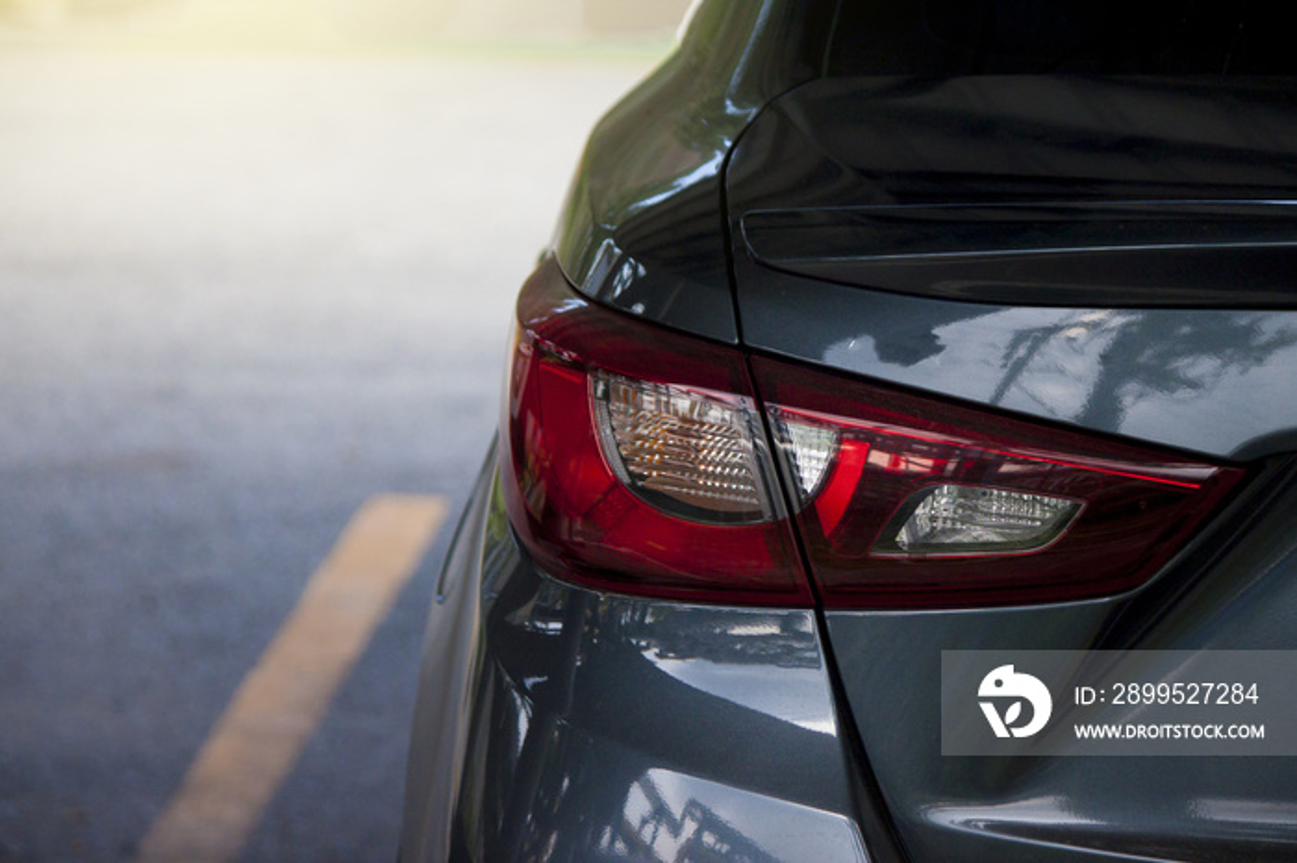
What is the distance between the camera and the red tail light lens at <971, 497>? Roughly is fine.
It's about 108 centimetres away.
